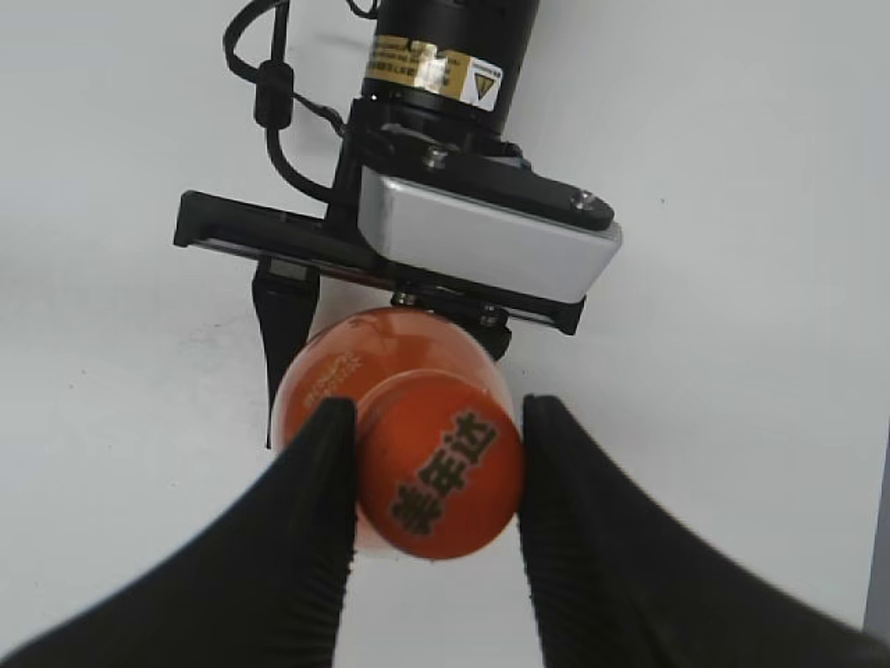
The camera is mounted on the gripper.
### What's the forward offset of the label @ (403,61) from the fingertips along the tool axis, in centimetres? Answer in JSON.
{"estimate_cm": 20.4}

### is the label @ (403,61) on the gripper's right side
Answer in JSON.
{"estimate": false}

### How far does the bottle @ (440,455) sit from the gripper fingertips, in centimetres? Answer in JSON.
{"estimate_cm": 1.2}

